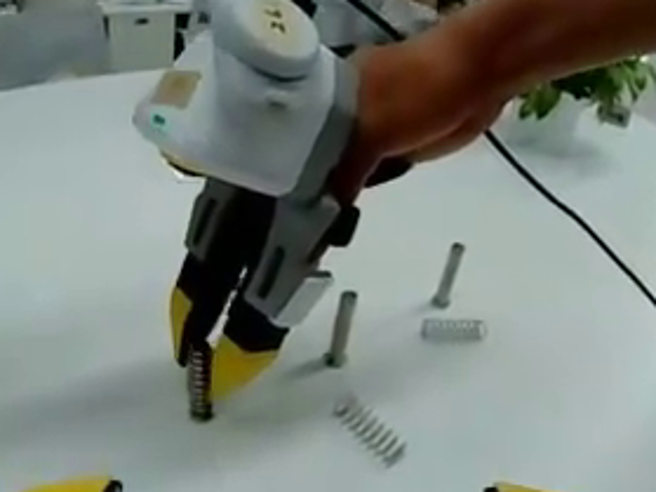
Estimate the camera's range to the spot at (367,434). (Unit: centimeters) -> Close to 29.4 centimeters.
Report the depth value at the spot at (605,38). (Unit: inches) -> Around 7.6 inches.
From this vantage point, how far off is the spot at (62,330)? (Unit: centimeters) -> I'd estimate 32.7 centimeters.
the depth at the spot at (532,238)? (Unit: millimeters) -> Approximately 562 millimeters.
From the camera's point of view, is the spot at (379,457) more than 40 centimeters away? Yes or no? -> No.
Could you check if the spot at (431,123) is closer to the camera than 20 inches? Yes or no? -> Yes.
